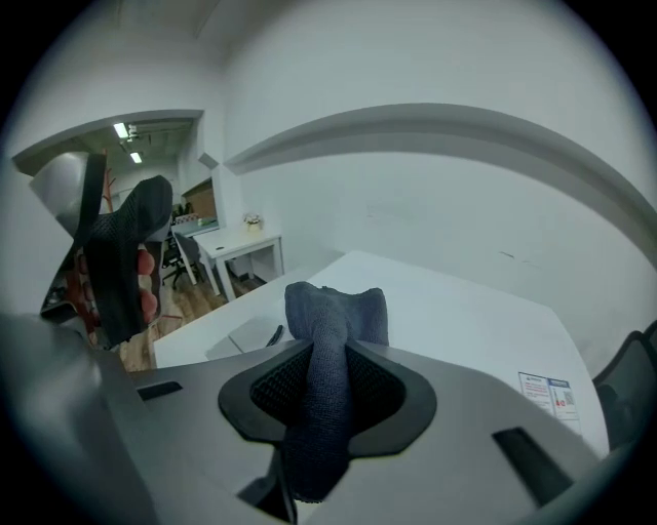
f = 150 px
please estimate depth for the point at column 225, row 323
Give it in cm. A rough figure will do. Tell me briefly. The point at column 225, row 323 appears at a camera distance of 41 cm.
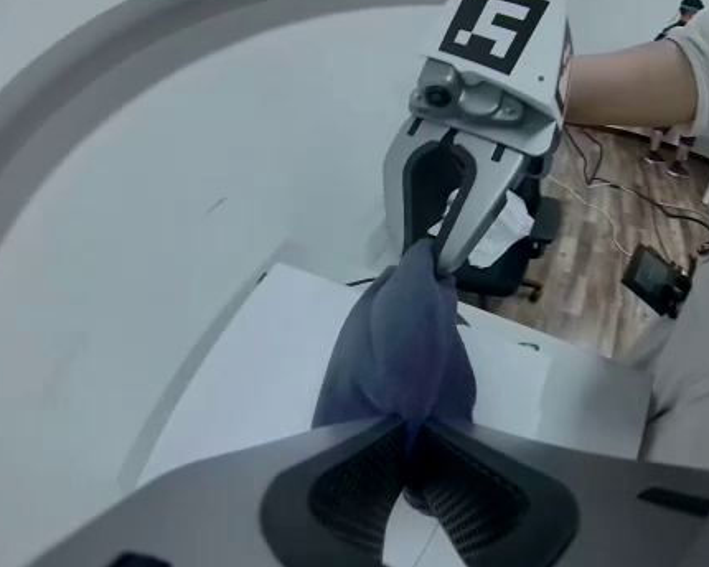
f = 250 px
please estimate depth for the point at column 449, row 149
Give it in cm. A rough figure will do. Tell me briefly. The point at column 449, row 149 appears at a camera distance of 16 cm.
